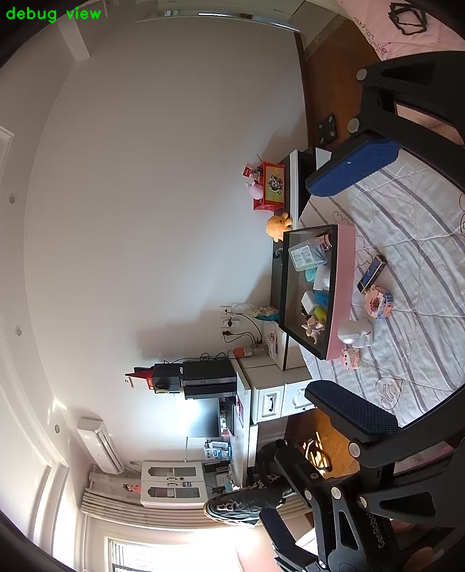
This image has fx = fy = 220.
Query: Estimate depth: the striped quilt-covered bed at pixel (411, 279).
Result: Roughly 0.27 m
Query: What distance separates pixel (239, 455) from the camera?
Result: Roughly 1.46 m
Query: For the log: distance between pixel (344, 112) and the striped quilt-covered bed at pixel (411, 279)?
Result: Roughly 1.64 m
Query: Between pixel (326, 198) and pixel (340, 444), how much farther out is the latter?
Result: Roughly 0.82 m
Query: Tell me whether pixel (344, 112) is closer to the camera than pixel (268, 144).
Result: Yes
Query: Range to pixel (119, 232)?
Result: Roughly 1.39 m
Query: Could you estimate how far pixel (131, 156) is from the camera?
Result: Roughly 1.29 m
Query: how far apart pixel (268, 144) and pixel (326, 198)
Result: Roughly 1.40 m
